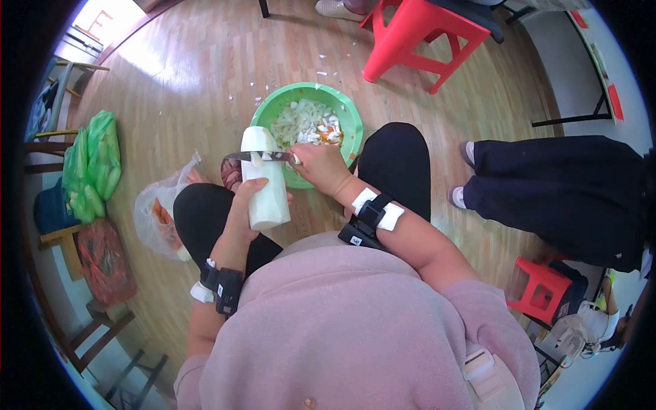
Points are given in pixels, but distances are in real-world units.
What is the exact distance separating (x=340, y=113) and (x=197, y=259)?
595mm

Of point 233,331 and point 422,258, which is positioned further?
point 422,258

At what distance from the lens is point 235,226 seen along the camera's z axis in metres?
0.279

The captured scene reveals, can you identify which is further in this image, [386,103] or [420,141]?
[386,103]

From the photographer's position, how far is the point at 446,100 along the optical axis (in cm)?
80.8

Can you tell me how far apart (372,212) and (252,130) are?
24.0 centimetres

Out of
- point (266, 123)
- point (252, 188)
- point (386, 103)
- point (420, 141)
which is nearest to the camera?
point (252, 188)

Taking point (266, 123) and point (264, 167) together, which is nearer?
point (264, 167)

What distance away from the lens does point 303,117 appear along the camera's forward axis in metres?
0.674

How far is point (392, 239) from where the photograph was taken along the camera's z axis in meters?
0.316

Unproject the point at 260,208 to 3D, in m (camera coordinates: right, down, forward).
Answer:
(-0.113, 0.010, 0.287)

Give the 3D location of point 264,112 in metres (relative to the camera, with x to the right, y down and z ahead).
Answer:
(-0.233, -0.278, 0.591)

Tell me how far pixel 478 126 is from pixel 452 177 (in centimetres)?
34.6

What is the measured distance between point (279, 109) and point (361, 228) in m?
0.530

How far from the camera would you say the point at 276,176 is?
12.20 inches

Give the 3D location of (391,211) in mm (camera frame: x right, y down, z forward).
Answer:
(79, 16, 312)

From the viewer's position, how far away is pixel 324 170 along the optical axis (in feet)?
1.068

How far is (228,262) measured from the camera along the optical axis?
0.274 metres

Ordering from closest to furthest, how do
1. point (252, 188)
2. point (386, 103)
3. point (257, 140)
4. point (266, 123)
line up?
1. point (252, 188)
2. point (257, 140)
3. point (266, 123)
4. point (386, 103)

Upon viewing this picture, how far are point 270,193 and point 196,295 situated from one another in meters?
0.201

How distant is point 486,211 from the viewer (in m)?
0.744

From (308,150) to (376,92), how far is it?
0.586m

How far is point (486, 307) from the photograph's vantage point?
0.169 meters
